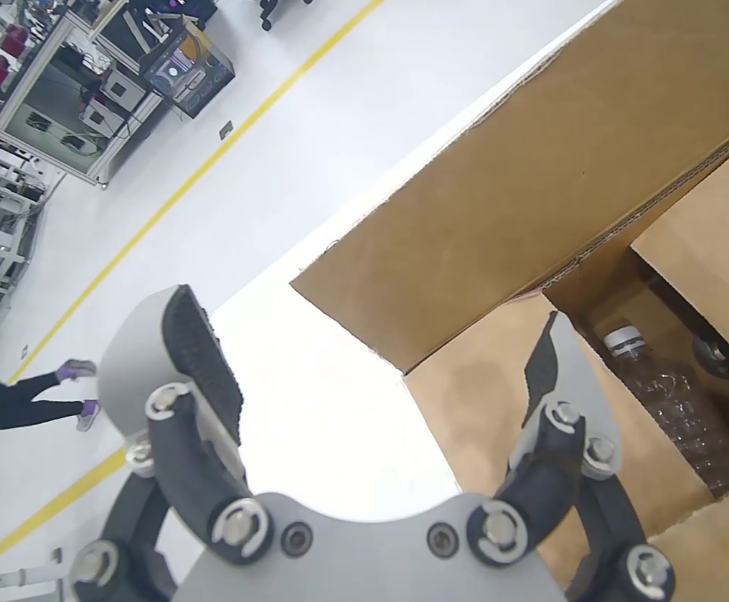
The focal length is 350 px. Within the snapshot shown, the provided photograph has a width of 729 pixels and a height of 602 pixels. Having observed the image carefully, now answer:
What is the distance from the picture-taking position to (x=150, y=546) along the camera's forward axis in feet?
0.237

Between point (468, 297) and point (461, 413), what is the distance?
8.1cm

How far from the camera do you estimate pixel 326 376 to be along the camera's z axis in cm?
50.2

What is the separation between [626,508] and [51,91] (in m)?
3.844

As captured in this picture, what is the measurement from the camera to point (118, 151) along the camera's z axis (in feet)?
10.118

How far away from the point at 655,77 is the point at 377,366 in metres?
0.388

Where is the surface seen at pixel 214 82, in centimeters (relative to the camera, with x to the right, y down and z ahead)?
(-105.2, -152.4, 233.9)

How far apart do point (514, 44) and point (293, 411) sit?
1.515 metres

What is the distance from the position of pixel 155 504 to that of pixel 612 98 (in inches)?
9.92

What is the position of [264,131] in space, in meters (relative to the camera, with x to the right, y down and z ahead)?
(-0.565, -0.953, 1.918)

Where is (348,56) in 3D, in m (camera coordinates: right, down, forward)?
(-0.085, -1.271, 1.737)

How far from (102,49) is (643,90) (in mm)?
3304

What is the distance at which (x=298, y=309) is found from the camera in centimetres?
56.9

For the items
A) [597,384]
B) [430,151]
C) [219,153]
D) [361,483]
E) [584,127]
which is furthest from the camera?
[219,153]

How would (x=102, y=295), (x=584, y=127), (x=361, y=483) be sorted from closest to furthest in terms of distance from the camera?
(x=584, y=127) < (x=361, y=483) < (x=102, y=295)

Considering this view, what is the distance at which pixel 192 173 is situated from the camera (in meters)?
2.207

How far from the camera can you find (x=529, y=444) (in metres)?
0.078

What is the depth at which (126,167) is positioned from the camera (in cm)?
287.4

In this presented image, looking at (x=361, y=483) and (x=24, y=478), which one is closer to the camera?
(x=361, y=483)

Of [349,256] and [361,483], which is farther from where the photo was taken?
[361,483]

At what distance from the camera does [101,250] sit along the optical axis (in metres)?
2.618

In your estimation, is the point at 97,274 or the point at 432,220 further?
the point at 97,274

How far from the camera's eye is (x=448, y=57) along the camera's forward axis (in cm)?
139.0
